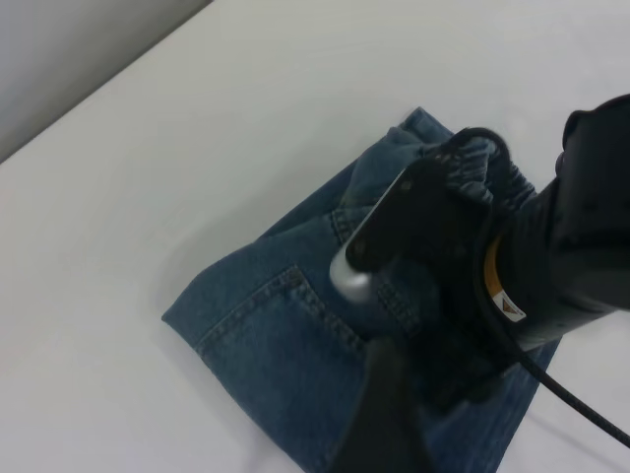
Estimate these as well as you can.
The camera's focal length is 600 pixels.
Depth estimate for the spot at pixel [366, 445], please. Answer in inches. 3.5 in.
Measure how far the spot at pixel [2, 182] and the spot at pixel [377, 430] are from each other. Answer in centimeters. 47.5 cm.
